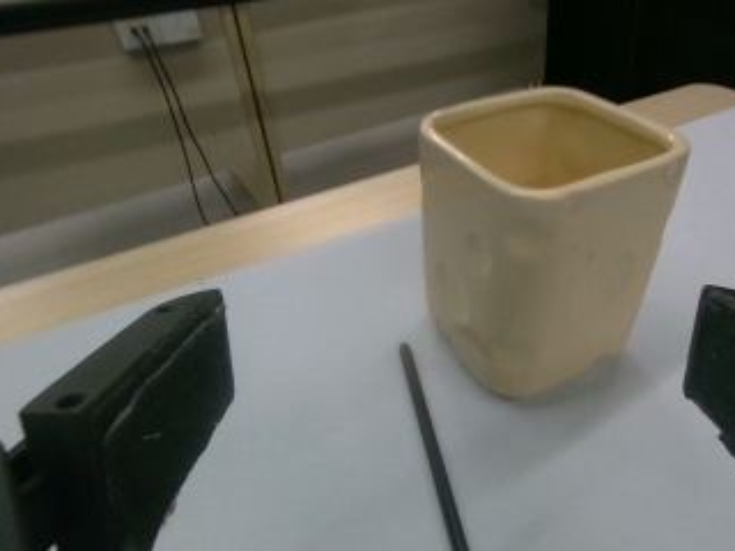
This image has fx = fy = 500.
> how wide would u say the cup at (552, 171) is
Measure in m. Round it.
approximately 0.10 metres
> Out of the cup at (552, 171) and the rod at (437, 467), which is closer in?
the rod
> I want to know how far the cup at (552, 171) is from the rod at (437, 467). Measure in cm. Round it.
approximately 15 centimetres
